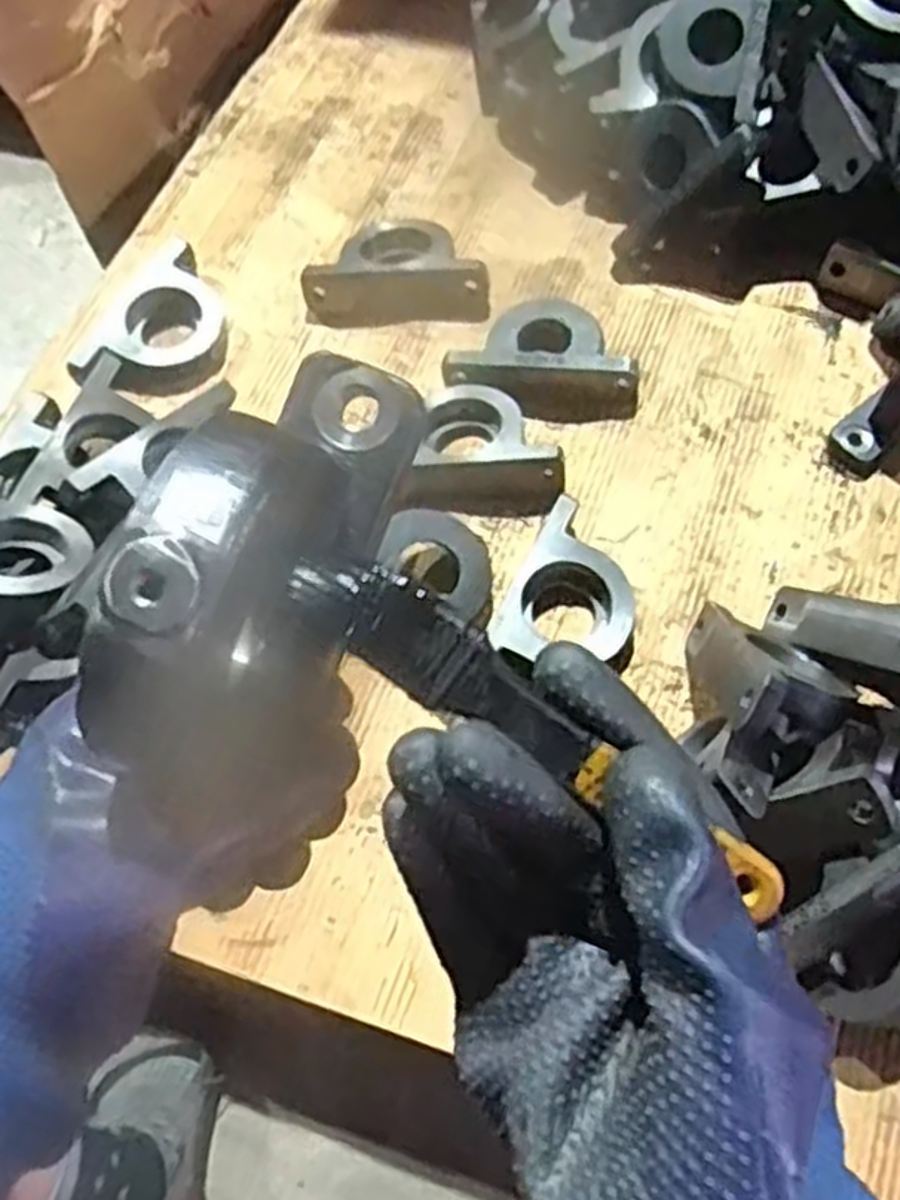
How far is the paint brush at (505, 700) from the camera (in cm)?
25.0
